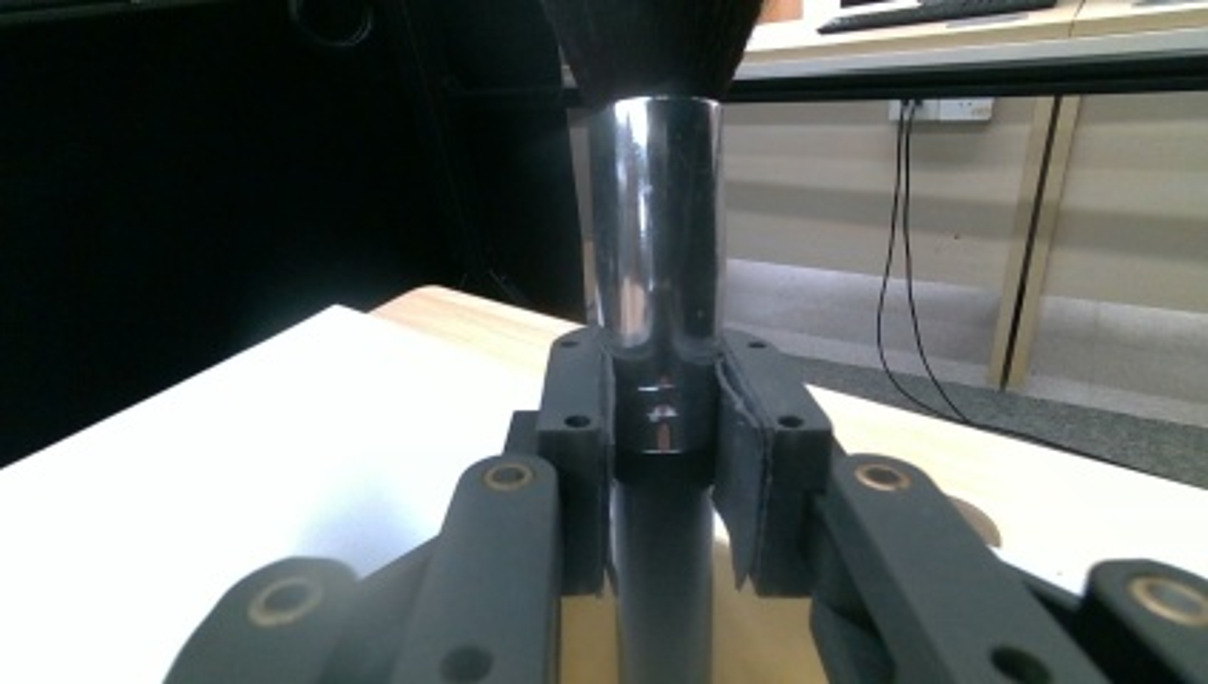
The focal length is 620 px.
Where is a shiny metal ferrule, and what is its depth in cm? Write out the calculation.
Pixel: (656, 135)
Edges: (653, 97), (664, 451)
Apparent size = √((664 - 653)² + (451 - 97)²) = 354 px
True size ≈ 4.8 cm
Depth = focal length × true size / apparent size = 620 × 4.8 / 354 = 8.4 cm
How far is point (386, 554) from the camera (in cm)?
31.2
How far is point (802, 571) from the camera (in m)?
0.077
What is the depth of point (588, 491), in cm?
7.5
